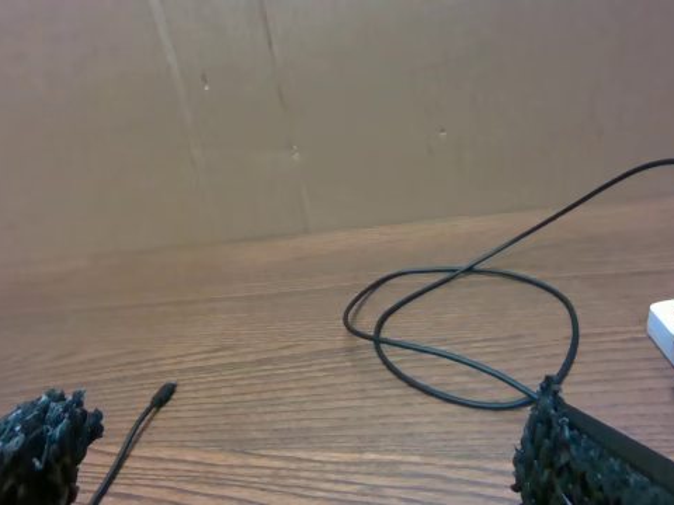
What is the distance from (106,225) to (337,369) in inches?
20.02

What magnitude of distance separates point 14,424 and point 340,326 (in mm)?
370

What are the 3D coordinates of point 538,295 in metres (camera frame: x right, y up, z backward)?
(0.182, -0.039, -0.425)

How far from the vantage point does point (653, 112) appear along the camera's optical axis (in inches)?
20.62

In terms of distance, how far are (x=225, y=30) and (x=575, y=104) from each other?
16.58 inches

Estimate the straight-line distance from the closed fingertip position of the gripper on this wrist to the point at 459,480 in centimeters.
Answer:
22.2

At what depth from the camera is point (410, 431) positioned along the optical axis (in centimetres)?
31.2

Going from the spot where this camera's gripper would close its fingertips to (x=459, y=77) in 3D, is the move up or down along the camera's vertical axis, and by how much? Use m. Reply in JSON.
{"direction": "up", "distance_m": 0.237}

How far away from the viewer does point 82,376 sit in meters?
0.433

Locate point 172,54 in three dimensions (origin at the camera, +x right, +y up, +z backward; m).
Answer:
(-0.213, 0.256, -0.572)

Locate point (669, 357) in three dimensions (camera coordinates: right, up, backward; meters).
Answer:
(0.222, -0.070, -0.318)

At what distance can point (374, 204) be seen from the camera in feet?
2.032

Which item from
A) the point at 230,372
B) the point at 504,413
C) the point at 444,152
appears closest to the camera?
the point at 504,413

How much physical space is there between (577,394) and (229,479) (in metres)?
0.241

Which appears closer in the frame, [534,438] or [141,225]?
[534,438]

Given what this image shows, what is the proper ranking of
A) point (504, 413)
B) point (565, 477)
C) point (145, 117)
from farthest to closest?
point (145, 117), point (504, 413), point (565, 477)

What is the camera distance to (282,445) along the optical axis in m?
0.320

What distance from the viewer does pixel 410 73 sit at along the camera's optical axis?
54.3 centimetres

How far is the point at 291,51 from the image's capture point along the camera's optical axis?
0.551 meters

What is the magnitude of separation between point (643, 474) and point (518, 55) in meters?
0.541

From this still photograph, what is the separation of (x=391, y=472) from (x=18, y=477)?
0.253 m

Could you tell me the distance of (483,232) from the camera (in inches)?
21.88

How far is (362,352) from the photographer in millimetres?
395

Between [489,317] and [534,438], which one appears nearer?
[534,438]

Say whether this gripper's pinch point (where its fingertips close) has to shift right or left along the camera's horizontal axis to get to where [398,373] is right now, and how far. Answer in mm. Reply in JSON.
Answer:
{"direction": "right", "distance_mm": 54}

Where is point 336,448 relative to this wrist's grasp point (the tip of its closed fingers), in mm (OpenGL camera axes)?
(6, -99, -215)

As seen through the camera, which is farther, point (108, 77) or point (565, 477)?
point (108, 77)
